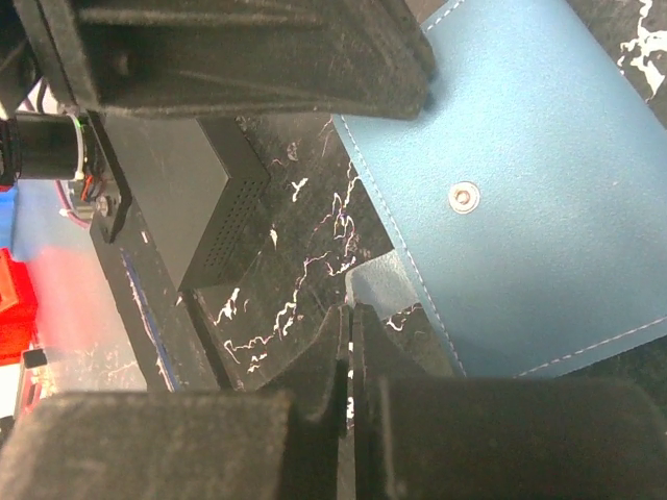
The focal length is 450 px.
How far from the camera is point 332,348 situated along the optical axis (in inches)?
3.96

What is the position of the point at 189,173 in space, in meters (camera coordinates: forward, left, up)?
(0.260, 0.081, 0.043)

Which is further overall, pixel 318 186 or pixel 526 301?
pixel 318 186

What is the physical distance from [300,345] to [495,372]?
0.141m

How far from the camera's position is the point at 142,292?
1.322 feet

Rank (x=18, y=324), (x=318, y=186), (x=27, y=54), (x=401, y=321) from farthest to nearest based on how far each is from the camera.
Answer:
(x=18, y=324) → (x=318, y=186) → (x=401, y=321) → (x=27, y=54)

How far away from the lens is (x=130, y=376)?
449mm

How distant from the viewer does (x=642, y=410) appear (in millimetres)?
31

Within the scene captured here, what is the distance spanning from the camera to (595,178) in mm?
104

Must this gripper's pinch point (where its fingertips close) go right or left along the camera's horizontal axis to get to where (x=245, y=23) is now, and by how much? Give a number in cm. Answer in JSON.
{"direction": "left", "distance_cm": 2.6}

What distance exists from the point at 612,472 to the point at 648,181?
0.304ft

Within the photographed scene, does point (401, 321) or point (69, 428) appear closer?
point (69, 428)

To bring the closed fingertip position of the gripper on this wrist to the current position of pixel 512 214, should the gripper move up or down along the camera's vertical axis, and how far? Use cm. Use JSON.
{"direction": "up", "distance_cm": 3.0}

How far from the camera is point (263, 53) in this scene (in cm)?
10.9

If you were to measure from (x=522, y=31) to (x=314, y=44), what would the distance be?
5.5cm

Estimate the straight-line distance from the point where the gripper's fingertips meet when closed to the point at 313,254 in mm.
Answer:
81

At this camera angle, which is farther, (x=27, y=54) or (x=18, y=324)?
(x=18, y=324)

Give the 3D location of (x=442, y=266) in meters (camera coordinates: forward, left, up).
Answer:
(0.126, -0.031, -0.005)

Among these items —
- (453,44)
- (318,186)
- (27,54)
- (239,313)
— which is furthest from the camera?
(239,313)

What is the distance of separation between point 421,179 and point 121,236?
371 mm

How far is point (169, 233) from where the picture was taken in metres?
0.287

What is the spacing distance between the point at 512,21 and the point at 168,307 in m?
0.324

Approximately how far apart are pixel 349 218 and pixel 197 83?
0.344 ft

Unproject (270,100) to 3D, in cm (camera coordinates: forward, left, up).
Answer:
(11.8, 1.6, 3.8)

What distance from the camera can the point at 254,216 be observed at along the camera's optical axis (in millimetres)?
261

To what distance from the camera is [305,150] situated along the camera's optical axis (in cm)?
22.3

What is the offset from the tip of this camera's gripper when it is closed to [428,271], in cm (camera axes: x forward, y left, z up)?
(-2.0, -2.1, 1.4)
